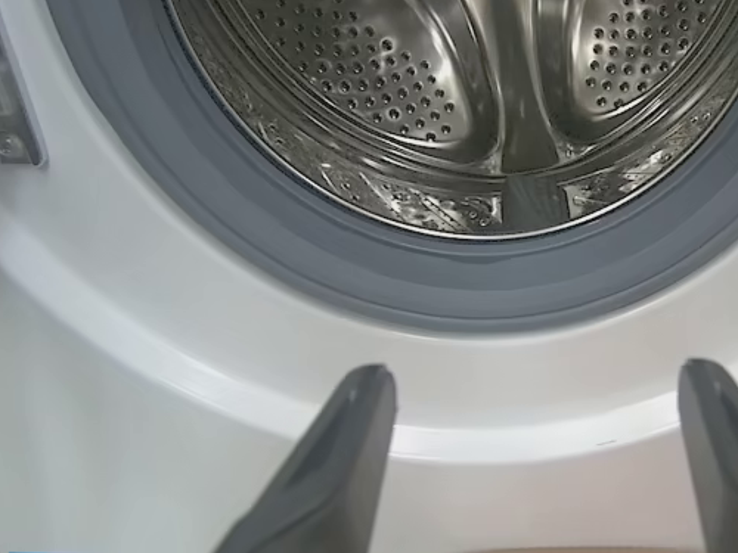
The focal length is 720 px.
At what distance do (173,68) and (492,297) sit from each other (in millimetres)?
180

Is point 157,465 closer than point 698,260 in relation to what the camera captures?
No

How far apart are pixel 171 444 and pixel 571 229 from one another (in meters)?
0.250

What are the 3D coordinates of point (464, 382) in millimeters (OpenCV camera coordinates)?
(54, 61, 405)

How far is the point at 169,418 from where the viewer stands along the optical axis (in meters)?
0.416

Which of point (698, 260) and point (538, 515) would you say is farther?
point (538, 515)

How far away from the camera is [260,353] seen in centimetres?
41.5

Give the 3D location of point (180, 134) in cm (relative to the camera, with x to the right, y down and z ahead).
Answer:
(-8.2, -6.3, 35.4)

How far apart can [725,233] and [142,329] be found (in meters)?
0.305

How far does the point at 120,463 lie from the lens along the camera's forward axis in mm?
435

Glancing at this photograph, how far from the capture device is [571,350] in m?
0.380

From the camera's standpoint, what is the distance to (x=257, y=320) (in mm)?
403

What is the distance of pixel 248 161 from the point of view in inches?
14.54

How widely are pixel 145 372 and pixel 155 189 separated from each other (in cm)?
9.8

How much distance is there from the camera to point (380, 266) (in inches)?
14.95

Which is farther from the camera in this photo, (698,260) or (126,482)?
(126,482)

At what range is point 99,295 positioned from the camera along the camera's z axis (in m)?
0.405
